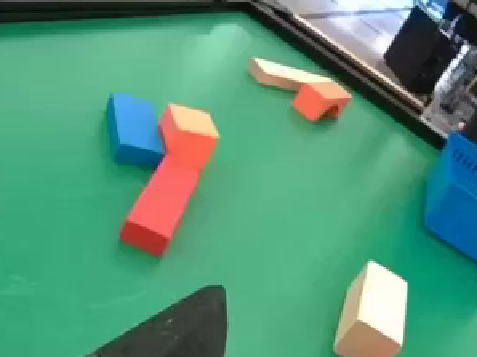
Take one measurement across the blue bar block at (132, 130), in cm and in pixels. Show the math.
Physical span: about 3.2 cm
Endpoints: (110, 134), (158, 126)
Span in the image = sqrt((158 - 110)^2 + (134 - 126)^2) = 49 px
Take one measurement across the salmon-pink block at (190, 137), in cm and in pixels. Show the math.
Physical span: about 3.7 cm
Endpoints: (161, 127), (214, 145)
Span in the image = sqrt((214 - 161)^2 + (145 - 127)^2) = 56 px
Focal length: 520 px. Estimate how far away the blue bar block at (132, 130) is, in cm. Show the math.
Distance from the camera = focal length * physical span / span in the image = 520 * 3.2 / 49 = 34.0 cm
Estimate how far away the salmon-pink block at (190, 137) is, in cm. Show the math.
Distance from the camera = focal length * physical span / span in the image = 520 * 3.7 / 56 = 34.4 cm
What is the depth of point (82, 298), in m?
0.24
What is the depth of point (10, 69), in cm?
34.7
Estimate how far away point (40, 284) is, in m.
0.24
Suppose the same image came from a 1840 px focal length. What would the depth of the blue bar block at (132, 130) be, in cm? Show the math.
Distance from the camera = focal length * physical span / span in the image = 1840 * 3.2 / 49 = 120.2 cm
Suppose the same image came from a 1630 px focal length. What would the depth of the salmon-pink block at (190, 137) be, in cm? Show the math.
Distance from the camera = focal length * physical span / span in the image = 1630 * 3.7 / 56 = 107.7 cm
